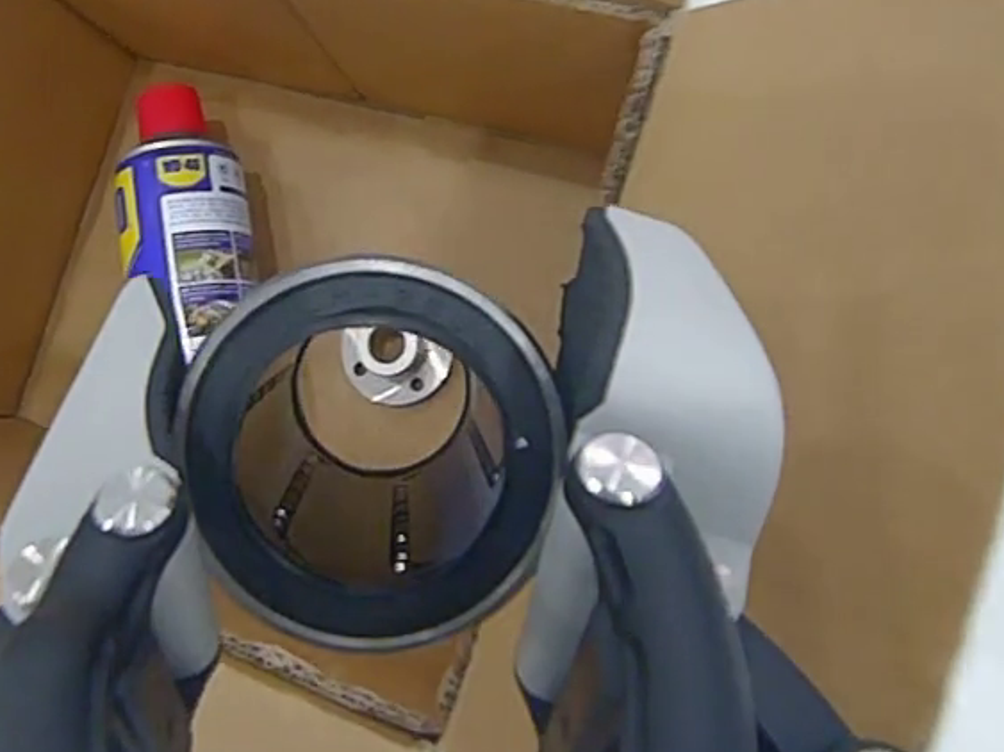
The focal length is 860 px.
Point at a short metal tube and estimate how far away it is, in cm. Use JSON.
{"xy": [357, 603], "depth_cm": 10.8}
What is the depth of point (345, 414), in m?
0.425
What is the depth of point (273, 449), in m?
0.118
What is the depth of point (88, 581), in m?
0.080
